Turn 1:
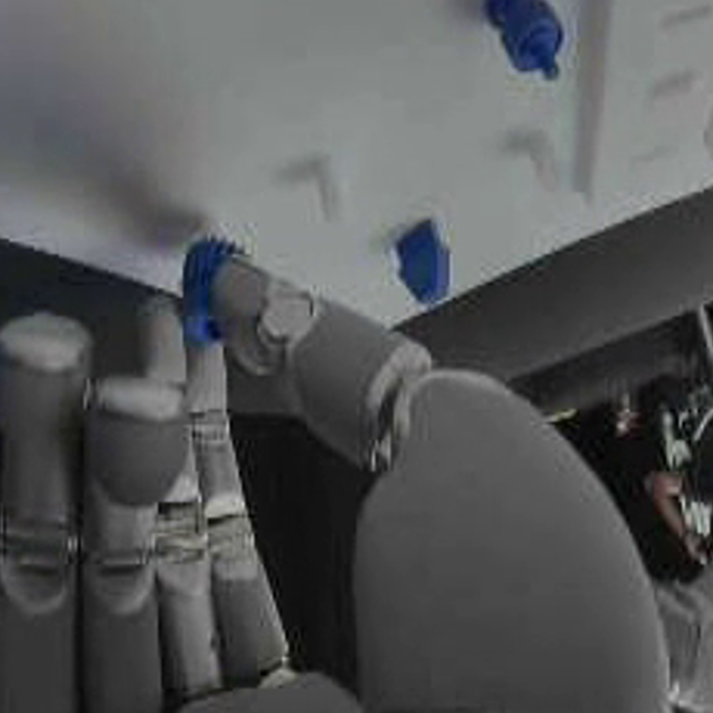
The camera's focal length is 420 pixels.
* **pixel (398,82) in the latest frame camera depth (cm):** 10.4
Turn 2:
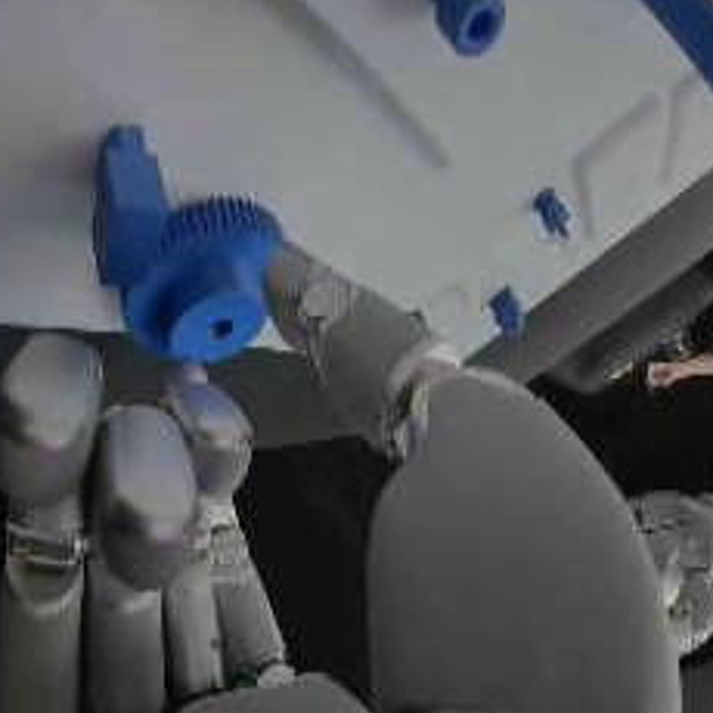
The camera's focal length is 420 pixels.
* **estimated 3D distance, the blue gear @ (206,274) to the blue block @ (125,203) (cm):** 4.6
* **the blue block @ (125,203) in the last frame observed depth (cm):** 7.4
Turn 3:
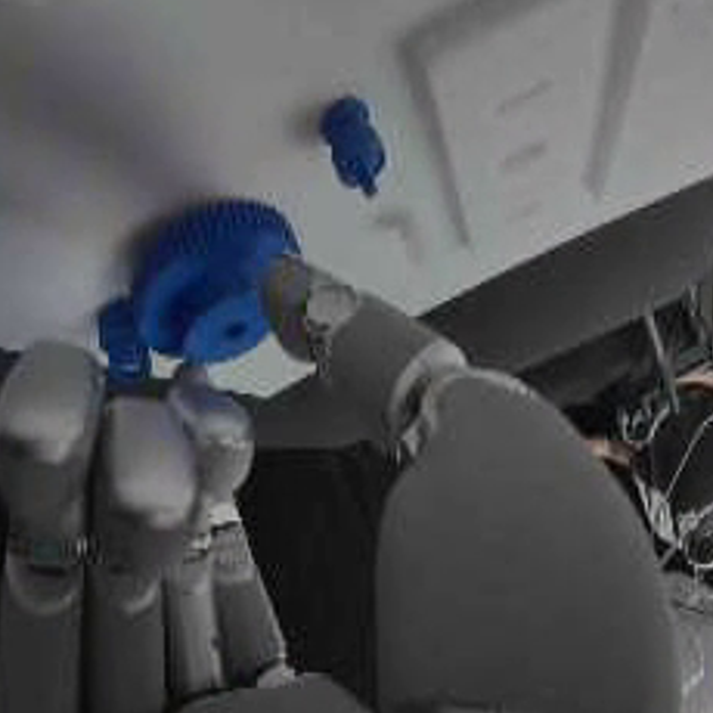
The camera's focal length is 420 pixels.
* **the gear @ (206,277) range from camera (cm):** 12.2
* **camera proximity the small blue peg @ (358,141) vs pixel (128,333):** small blue peg @ (358,141)
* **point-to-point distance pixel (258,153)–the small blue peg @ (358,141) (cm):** 2.8
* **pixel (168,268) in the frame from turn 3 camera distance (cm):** 11.4
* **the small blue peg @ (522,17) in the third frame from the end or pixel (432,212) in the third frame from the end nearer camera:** small blue peg @ (522,17) in the third frame from the end
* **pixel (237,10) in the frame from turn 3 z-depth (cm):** 7.3
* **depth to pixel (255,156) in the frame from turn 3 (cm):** 11.0
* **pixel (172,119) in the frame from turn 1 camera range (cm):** 9.1
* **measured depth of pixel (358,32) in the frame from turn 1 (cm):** 8.8
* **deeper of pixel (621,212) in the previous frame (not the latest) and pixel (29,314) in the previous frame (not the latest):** pixel (621,212) in the previous frame (not the latest)
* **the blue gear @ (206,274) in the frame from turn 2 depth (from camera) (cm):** 12.0
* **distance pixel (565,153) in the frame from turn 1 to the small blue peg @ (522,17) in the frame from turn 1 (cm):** 8.0
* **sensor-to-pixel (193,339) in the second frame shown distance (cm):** 12.9
